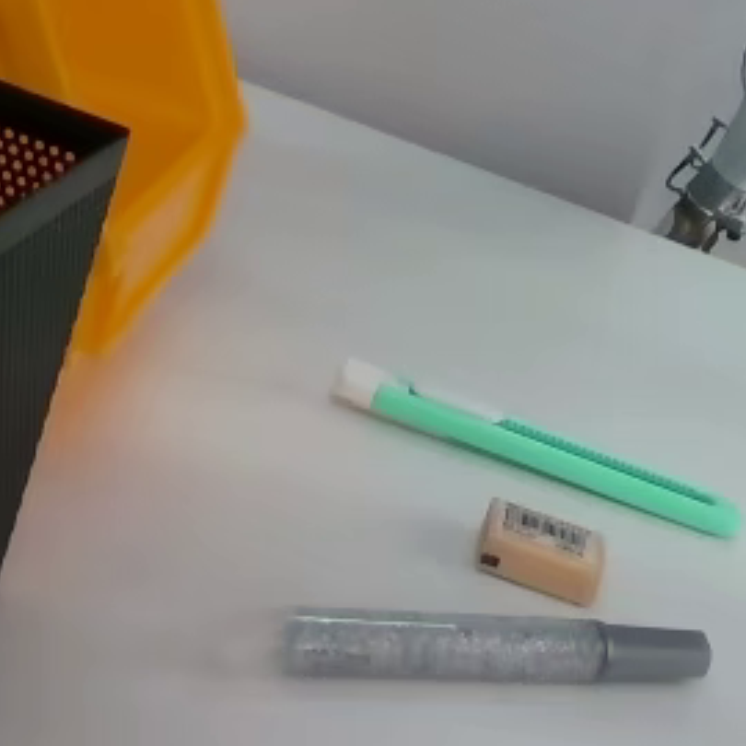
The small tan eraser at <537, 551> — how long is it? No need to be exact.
Around 3cm.
